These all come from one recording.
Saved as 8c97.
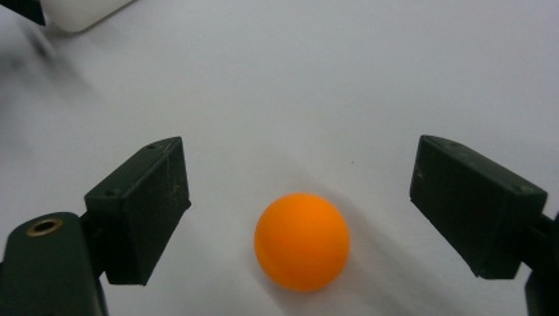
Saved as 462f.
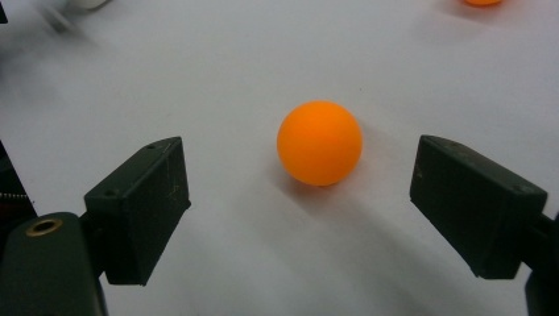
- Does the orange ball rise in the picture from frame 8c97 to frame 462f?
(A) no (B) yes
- (B)
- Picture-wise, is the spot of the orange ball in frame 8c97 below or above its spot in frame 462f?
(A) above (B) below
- (B)
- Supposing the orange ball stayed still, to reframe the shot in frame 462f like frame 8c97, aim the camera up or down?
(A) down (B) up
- (B)
